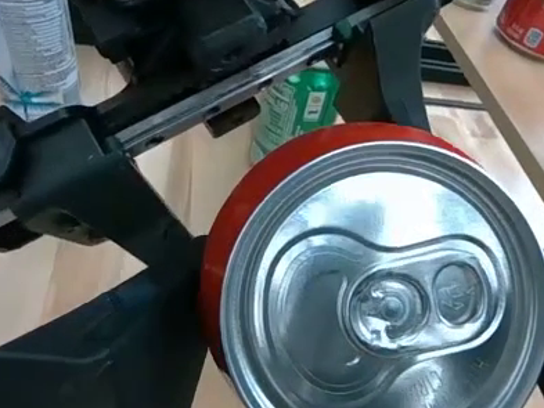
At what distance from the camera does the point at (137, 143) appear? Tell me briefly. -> I'd say 13.8 centimetres.
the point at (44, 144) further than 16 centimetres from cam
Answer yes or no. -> No.
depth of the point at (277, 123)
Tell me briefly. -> Estimated at 34.1 centimetres.
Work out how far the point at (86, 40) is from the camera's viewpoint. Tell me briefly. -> It's roughly 47.1 centimetres from the lens.
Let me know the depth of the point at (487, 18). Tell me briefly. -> The camera is 35.2 centimetres from the point at (487, 18).
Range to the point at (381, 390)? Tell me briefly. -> It's 7.3 centimetres away.
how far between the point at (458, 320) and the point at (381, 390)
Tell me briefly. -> 1.7 centimetres or so.
